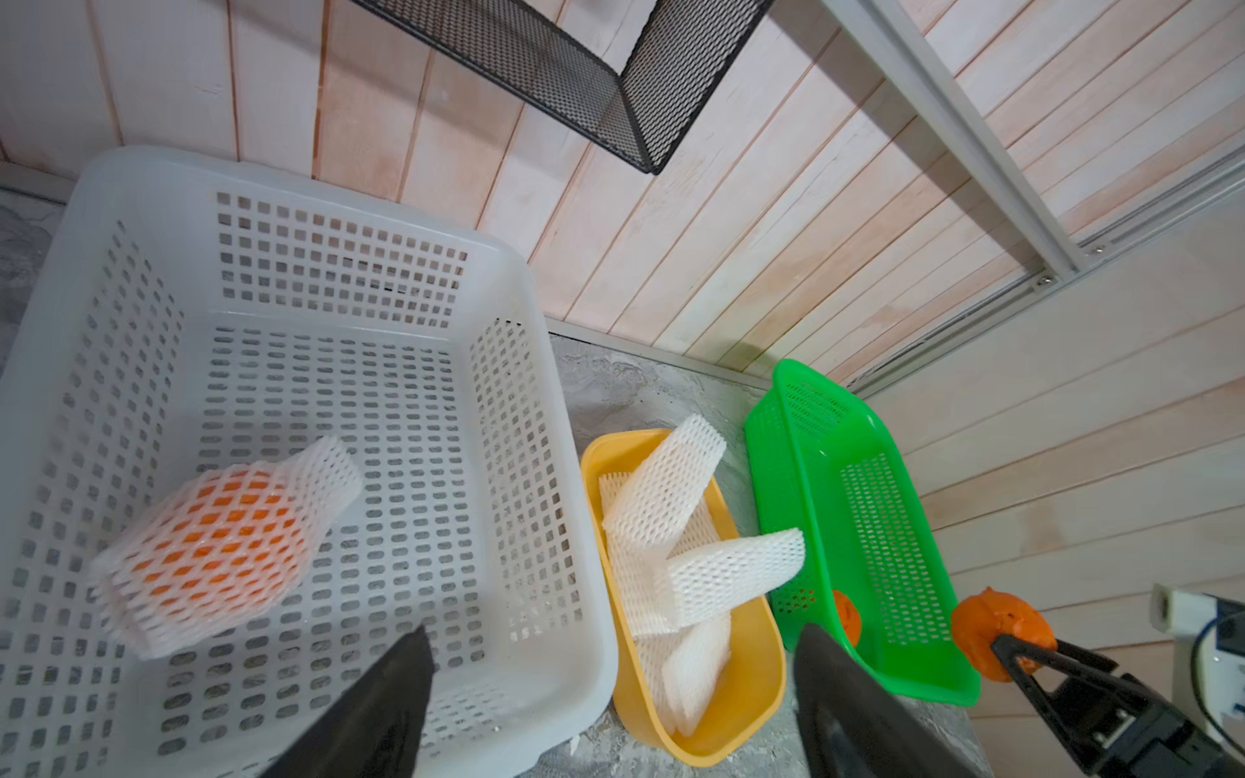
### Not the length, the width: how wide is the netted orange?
~7.3 cm

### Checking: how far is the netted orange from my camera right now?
~21.1 cm

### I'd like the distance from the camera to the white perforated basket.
~29.4 cm

